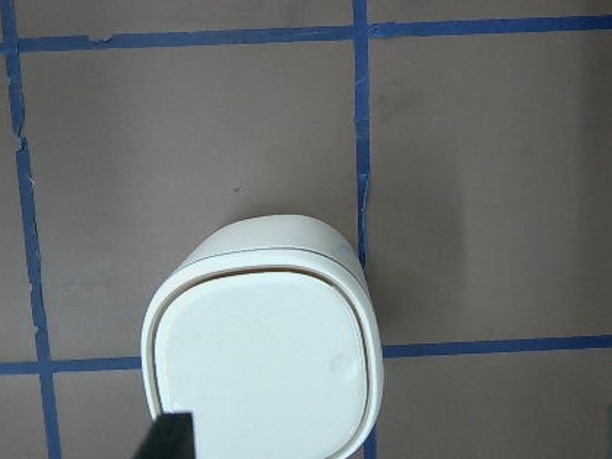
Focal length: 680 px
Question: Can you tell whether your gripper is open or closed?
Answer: Not clearly; too little is visible

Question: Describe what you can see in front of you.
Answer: I'm looking down at a flat grey-brown surface marked with a grid of blue tape. A white object with rounded corners and a flat white top stands on it, covering part of the tape. A dark, blurry shape shows at the bottom edge of the view.

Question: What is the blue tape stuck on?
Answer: A flat grey-brown surface

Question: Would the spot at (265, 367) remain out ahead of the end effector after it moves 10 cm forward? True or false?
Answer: true

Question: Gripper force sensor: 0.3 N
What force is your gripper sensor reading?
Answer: 0.3 N

